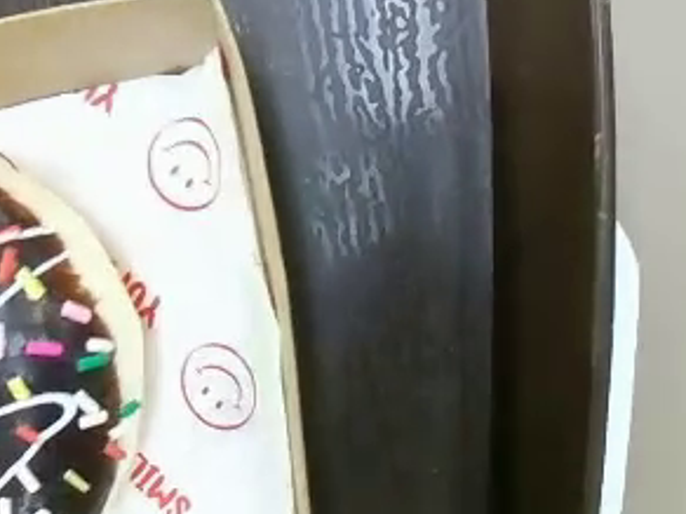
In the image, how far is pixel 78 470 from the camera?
0.139m

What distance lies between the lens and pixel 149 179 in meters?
0.156

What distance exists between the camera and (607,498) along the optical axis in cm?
35.9

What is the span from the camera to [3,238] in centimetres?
13.3

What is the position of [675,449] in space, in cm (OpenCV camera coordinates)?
(15.6, 8.4, 36.7)

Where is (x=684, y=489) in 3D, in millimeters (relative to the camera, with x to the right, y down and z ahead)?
(163, 104, 368)

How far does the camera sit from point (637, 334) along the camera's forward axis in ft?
1.190

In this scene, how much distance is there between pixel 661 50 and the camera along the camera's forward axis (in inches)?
13.63

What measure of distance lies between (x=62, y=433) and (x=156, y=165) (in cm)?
5.3

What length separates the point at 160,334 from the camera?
0.511 ft

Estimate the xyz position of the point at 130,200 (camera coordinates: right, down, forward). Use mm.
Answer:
(-40, -11, 157)

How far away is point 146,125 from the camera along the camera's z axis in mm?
157

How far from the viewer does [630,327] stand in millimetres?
348
